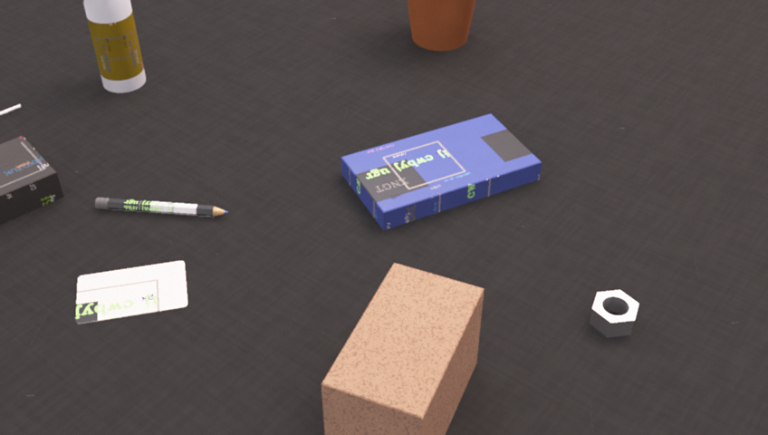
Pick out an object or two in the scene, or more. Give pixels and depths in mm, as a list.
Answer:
- pencil (158,207): 784 mm

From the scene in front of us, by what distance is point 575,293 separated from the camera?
714 mm

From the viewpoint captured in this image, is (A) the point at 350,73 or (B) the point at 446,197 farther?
(A) the point at 350,73

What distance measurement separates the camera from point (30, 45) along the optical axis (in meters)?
1.02

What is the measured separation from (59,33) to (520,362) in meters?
0.69

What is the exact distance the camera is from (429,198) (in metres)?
0.77

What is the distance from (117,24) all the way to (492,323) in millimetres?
490

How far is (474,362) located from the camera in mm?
647

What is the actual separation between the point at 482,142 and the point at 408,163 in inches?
3.05

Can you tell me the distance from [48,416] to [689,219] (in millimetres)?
547

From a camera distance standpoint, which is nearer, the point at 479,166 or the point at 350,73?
the point at 479,166

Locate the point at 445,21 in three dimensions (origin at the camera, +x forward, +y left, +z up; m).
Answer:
(0.976, -0.067, 0.215)

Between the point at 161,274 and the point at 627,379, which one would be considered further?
the point at 161,274

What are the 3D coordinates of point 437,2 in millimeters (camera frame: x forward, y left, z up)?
(957, -58, 232)

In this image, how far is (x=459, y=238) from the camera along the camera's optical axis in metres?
0.76

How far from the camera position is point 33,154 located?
80.8cm

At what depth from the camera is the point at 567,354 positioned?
66.5 cm

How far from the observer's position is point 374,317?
23.07 inches
